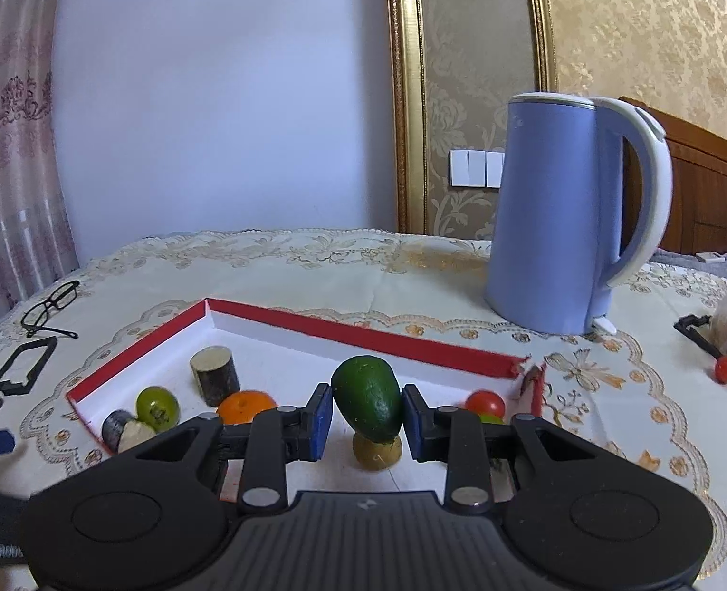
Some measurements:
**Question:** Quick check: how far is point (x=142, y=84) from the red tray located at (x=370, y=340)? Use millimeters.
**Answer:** 1106 millimetres

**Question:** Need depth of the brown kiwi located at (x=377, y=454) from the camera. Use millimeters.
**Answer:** 185 millimetres

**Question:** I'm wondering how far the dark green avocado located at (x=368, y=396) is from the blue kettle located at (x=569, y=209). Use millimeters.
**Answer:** 256 millimetres

